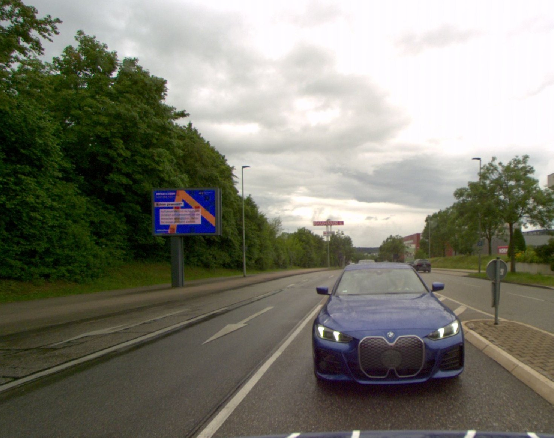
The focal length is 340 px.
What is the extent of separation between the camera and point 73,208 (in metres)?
20.8

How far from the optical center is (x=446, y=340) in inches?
133

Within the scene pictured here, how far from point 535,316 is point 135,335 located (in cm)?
1037

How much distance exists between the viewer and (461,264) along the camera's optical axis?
44.9 m

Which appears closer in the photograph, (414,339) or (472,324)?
(414,339)

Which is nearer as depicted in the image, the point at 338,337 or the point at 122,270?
the point at 338,337

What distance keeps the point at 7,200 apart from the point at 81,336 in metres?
8.67

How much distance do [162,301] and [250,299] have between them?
139 inches

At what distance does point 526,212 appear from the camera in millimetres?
20764

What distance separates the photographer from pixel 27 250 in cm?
1861

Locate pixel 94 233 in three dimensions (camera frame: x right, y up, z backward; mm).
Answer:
(-10500, -1113, -23966)

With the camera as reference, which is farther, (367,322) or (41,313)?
(41,313)

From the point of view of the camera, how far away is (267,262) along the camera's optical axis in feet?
168

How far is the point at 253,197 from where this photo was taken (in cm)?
4757

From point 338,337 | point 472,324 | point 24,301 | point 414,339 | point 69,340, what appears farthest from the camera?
point 24,301

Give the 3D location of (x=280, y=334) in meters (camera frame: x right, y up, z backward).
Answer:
(0.14, -2.60, -7.62)

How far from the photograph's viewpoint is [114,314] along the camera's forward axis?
12.2 meters

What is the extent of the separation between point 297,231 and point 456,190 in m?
57.9

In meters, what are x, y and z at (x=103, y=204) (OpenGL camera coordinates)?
(-9.98, 0.64, -24.15)

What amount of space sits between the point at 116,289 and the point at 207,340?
14.4m

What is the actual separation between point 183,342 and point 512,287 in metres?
16.8

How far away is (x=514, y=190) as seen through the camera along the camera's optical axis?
63.4 feet

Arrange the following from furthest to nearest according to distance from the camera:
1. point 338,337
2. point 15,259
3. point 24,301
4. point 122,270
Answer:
point 122,270
point 15,259
point 24,301
point 338,337
